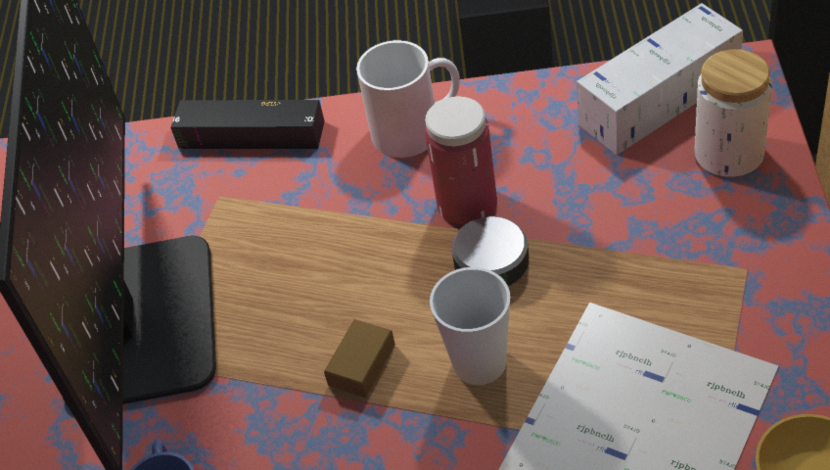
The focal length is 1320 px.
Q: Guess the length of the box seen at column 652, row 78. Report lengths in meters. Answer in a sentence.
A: The estimated length of the box seen at column 652, row 78 is 0.22 meters.
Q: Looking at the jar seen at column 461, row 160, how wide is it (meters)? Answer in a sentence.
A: A grasp on the jar seen at column 461, row 160 requires a jaw opening of about 0.07 meters.
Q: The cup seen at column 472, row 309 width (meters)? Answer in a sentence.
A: The true width of the cup seen at column 472, row 309 is 0.07 meters.
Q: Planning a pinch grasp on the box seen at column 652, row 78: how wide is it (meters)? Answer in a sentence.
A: Edge to edge, the box seen at column 652, row 78 spans 0.10 meters.
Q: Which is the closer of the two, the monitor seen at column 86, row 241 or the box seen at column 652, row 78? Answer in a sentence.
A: Of the monitor seen at column 86, row 241 and the box seen at column 652, row 78, the lower depth value goes to the monitor.
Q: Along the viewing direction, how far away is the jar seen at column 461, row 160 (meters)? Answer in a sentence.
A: Relative to the camera, the jar seen at column 461, row 160 sits at a depth of 1.45 meters.
